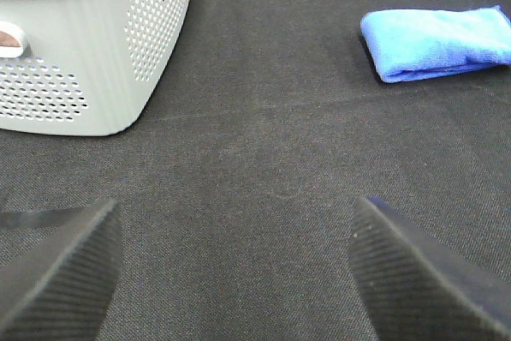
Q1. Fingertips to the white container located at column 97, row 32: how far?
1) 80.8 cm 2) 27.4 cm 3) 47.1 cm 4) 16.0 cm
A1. 2

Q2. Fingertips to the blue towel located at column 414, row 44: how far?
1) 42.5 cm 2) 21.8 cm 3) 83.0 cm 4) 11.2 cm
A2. 1

